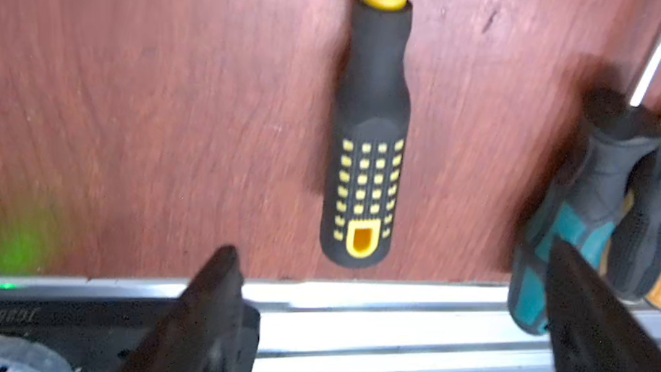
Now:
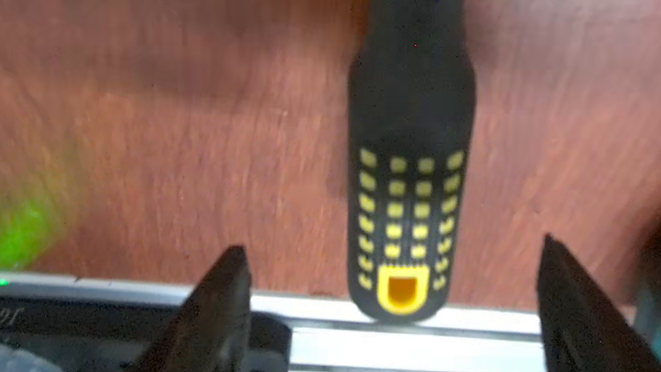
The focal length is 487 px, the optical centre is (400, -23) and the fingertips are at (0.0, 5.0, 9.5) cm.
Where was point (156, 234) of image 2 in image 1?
[165, 233]
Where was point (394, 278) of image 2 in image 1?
[358, 229]
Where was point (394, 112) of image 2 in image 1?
[364, 116]
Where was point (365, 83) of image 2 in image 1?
[346, 100]
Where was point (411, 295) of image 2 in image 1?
[367, 242]
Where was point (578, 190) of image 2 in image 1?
[472, 179]
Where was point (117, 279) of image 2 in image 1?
[123, 277]
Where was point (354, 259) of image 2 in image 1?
[331, 220]
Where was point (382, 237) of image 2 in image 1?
[353, 200]
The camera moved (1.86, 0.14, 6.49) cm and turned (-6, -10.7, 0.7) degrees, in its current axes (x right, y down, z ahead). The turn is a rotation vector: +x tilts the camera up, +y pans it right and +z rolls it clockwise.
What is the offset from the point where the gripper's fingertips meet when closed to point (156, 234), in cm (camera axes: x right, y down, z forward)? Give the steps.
In image 1: (165, 233)
Lens distortion: small
Corrected for the turn = (165, 233) rotated by (6, 10.7, -0.7) degrees = (279, 159)
Shift in x = 279 − 156 = 123 px
Pixels from centre = 279 − 400 = -121 px
Depth = (focal length × move right − pixels from centre × move ahead) / shift = (487 × 1.86 − (-121) × 6.49) / 123 = (905.82 − (-785.29)) / 123 = 1691.11 / 123 = 13.7 cm
Right of the camera ≈ -6.9 cm
Down from the camera ≈ 6.8 cm
Offset = (right, down, depth) − fingertips = (-6.9, 6.8, 13.7) − (0.0, 5.0, 9.5) = (-6.9, 1.8, 4.2) cm
Between the fingers? no
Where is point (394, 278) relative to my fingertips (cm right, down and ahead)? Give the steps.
In image 1: (358, 229)
Lens distortion: small
Corrected for the turn = (358, 229) rotated by (6, 10.7, -0.7) degrees = (452, 168)
Shift in y = 168 − 278 = -110 px
Pixels from centre = 168 − (-23) = 191 px
Depth = (focal length × move down − pixels from centre × move ahead) / shift = (487 × 0.14 − 191 × 6.49) / (-110) = (68.18 − 1239.59) / (-110) = -1171.41 / (-110) = 10.6 cm
Right of the camera ≈ -0.1 cm
Down from the camera ≈ 6.1 cm
Offset = (right, down, depth) − fingertips = (-0.1, 6.1, 10.6) − (0.0, 5.0, 9.5) = (-0.1, 1.1, 1.1) cm
Between the fingers? maybe
